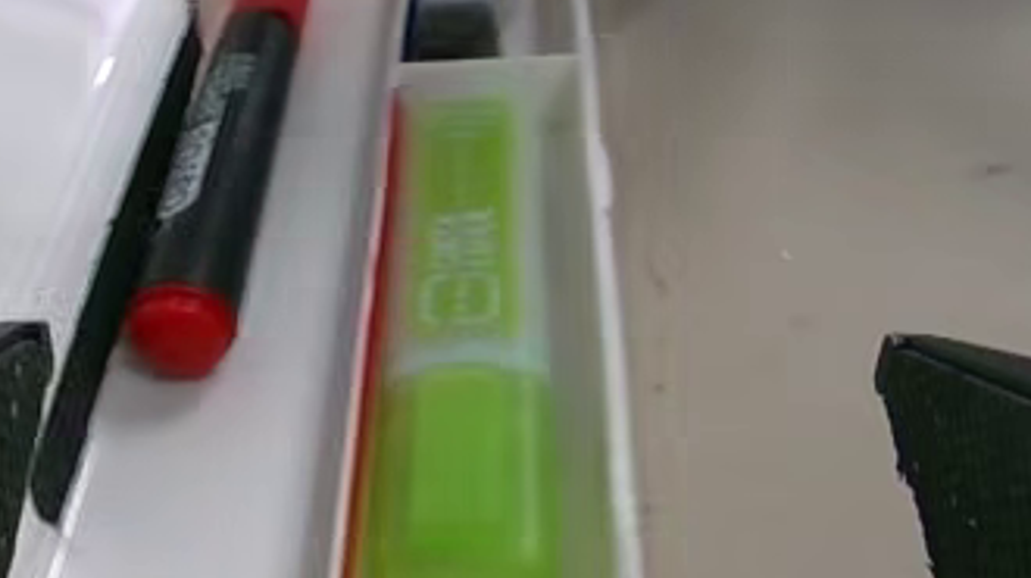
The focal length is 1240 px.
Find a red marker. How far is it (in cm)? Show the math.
Position in the image: (217, 164)
Edges: (179, 151), (266, 178)
Span in the image = √((266 - 179)² + (178 - 151)²) = 91 px
True span ≈ 1.7 cm
Depth = focal length × true span / span in the image = 1240 × 1.7 / 91 = 23.2 cm
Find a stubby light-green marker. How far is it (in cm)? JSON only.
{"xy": [467, 367], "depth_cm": 18.4}
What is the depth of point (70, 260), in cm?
20.6
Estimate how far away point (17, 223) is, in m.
0.201
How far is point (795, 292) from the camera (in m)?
0.211
